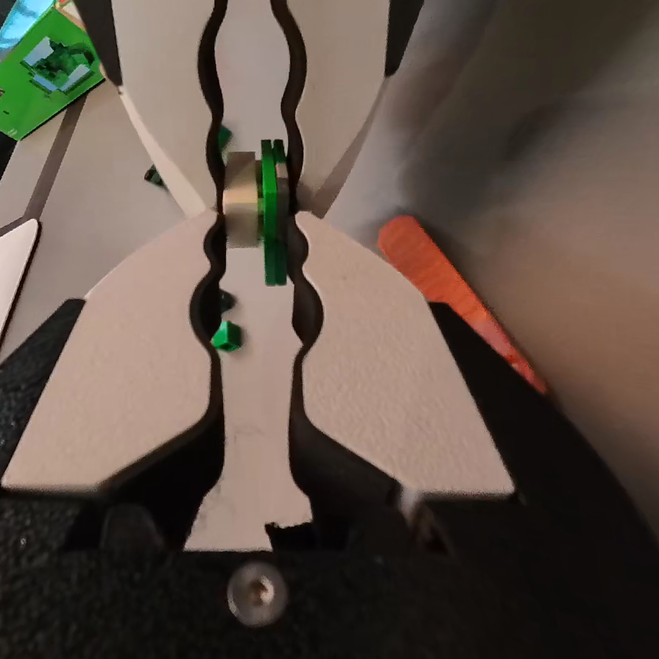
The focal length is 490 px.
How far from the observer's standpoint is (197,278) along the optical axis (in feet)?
0.318

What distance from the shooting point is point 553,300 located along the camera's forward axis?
0.141 metres

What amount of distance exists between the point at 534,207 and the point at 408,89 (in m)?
0.079

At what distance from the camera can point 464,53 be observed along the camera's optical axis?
0.182m

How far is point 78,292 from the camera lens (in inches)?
12.20

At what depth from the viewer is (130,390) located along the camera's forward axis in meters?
0.074

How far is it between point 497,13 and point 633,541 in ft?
0.595

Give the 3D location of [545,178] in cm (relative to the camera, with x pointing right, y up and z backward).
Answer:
(6.2, 4.6, -15.1)

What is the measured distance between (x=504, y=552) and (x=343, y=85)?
106 millimetres

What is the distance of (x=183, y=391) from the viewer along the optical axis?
2.99 inches

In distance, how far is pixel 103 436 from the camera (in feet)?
0.224

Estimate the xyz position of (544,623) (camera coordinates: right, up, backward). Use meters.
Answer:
(0.020, -0.028, -0.057)

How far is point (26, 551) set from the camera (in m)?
0.056

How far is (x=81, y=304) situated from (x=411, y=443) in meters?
0.063

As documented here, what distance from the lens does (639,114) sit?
14.2 centimetres

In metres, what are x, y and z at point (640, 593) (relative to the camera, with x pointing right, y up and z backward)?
(0.033, -0.027, -0.065)
